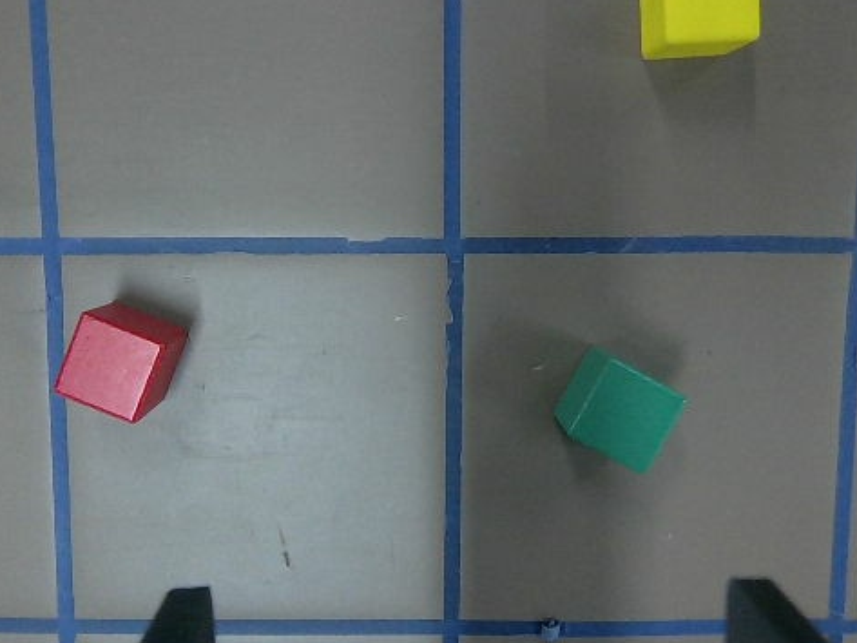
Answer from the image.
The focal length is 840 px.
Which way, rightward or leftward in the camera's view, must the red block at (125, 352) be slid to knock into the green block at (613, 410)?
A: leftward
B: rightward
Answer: B
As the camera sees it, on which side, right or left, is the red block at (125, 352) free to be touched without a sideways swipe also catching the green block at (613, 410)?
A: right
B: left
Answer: B
